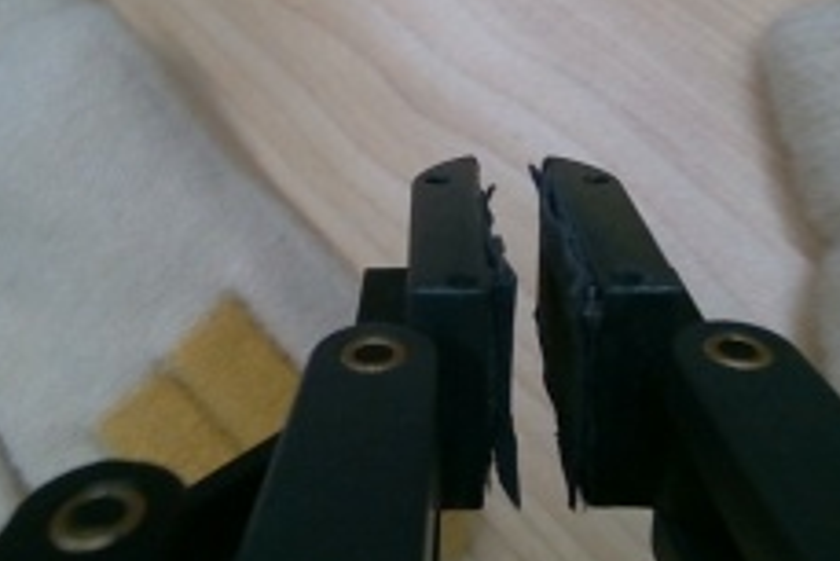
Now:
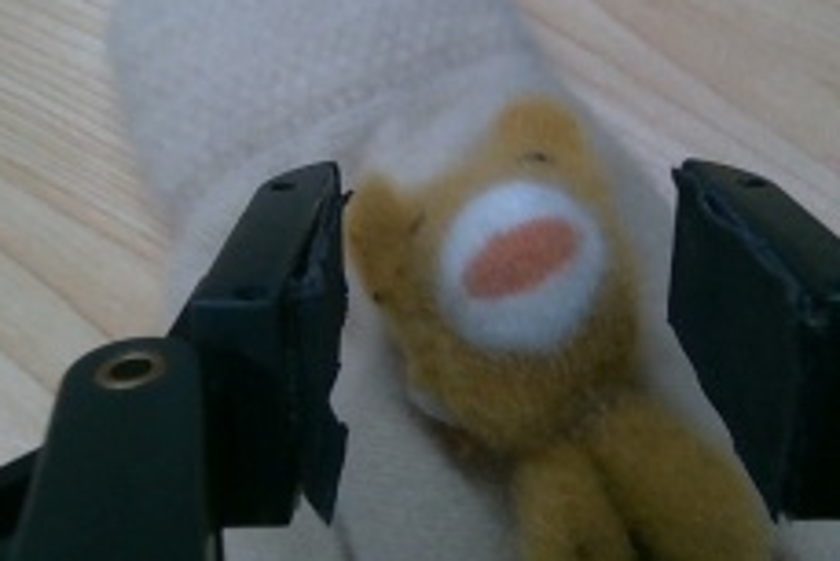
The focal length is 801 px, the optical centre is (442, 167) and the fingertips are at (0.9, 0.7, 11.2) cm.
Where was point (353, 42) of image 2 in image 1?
out of view
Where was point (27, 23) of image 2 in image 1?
[661, 7]
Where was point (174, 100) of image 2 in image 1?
out of view
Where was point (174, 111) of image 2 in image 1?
out of view
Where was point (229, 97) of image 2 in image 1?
out of view
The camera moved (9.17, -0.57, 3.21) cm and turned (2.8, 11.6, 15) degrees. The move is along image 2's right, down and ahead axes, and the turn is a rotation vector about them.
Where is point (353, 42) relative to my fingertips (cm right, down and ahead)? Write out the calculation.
Same point in image 1: out of view, so can't triangulate
Depth by eye ~ 14.9 cm
Right of the camera = (x - centre x) * depth / focal length = (353 - 442) * 14.9 / 801 = -1.7 cm
Down from the camera = (y - centre y) * depth / focal length = (42 - 167) * 14.9 / 801 = -2.3 cm
Offset = (right, down, depth) - fingertips = (-1.7, -2.3, 14.9) - (0.9, 0.7, 11.2) = (-2.6, -3.0, 3.7) cm
Is that point where the fingertips would close? no
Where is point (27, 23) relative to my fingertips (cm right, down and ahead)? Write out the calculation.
Same point in image 1: (661, 7)
Lens distortion: small
Corrected for the turn = (661, 7) rotated by (-2.8, -11.6, -15) degrees = (453, 22)
Parallax in x = 453 - 27 = 426 px
Pixels from centre = 453 - 442 = 11 px
Depth = (focal length * move right - pixels from centre * move ahead) / parallax = (801 * 9.17 - 11 * 3.21) / 426 = (7345.17 - 35.31) / 426 = 7309.86 / 426 = 17.2 cm
Right of the camera = (x - centre x) * depth / focal length = (27 - 442) * 17.2 / 801 = -8.9 cm
Down from the camera = (y - centre y) * depth / focal length = (23 - 167) * 17.2 / 801 = -3.1 cm
Offset = (right, down, depth) - fingertips = (-8.9, -3.1, 17.2) - (0.9, 0.7, 11.2) = (-9.8, -3.8, 6.0) cm
Is that point where the fingertips would close? no
